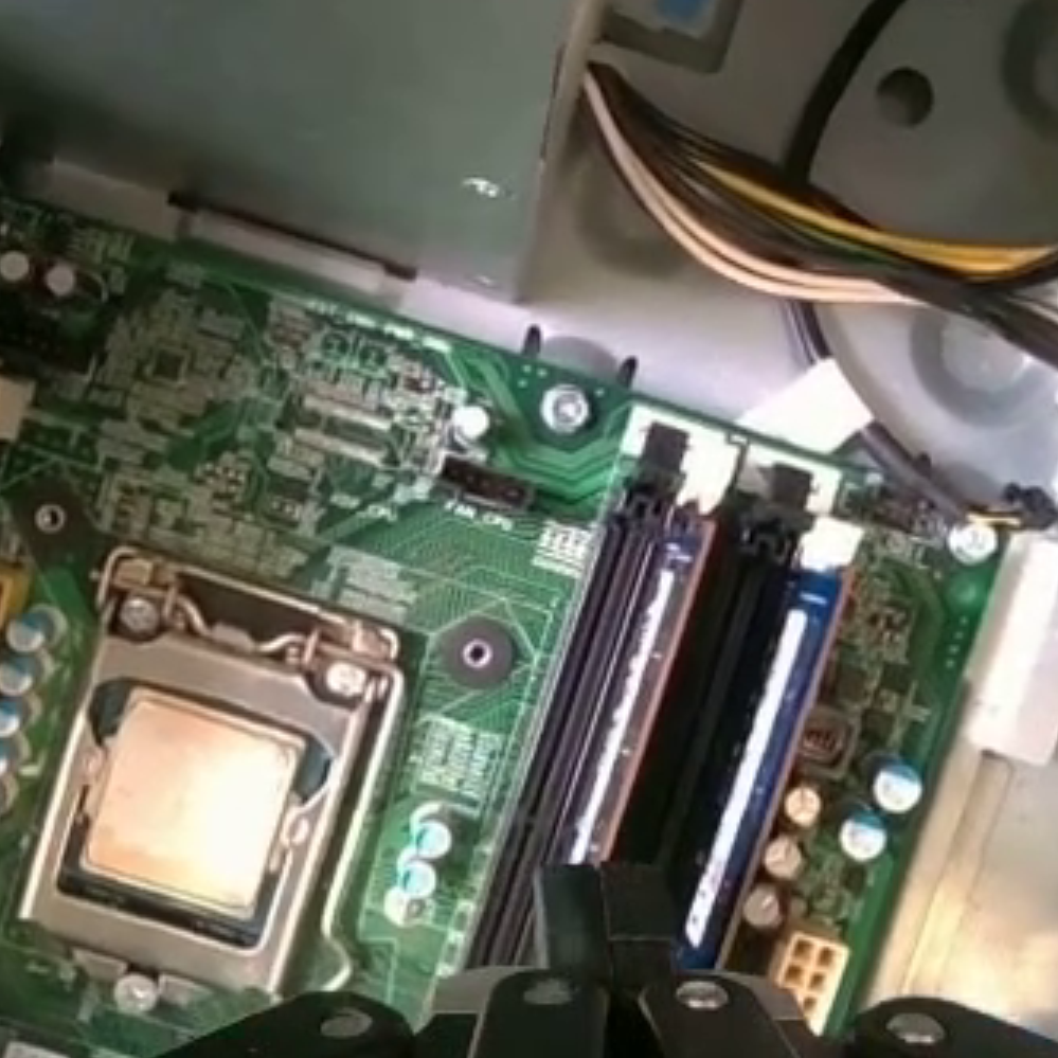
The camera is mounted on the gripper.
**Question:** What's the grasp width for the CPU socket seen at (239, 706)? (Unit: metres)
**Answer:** 0.051 metres

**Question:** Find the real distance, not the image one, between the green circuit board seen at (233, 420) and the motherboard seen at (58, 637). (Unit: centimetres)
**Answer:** 4.6 centimetres

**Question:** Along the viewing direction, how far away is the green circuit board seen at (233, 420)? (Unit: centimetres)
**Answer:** 20.9 centimetres

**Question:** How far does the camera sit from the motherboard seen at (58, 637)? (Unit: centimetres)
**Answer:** 20.8 centimetres

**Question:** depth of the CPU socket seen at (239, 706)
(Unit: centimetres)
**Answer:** 20.7 centimetres

